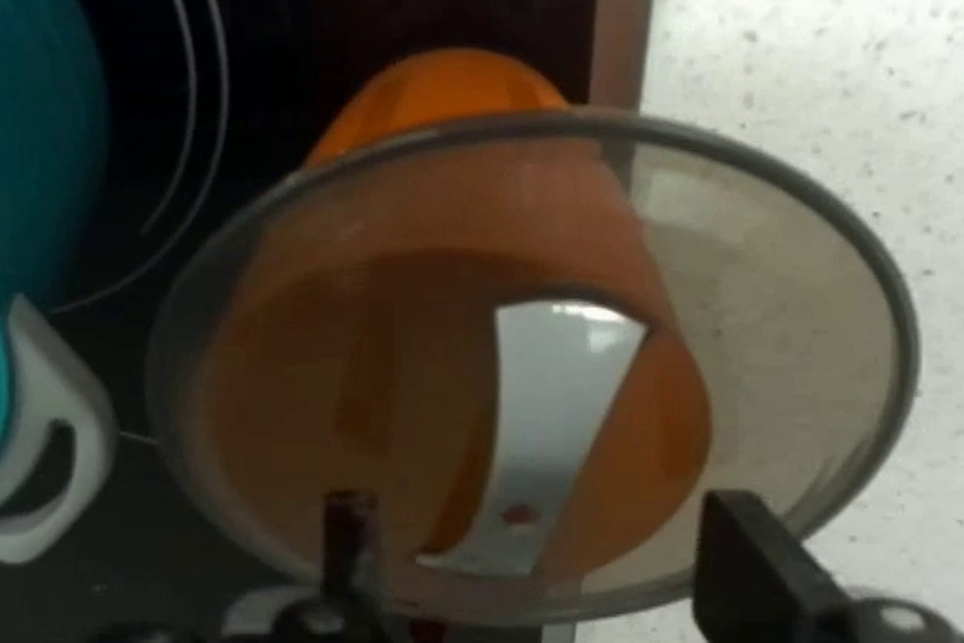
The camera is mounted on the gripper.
Question: If the photo were rotated 180 degrees, which side of the lid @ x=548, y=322 would the pale arched handle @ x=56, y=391 be on, left or right?
Answer: Right.

Question: If this photo were printed as a transparency, would the pale arched handle appear on the left or right when viewed face-down?
Answer: Right.

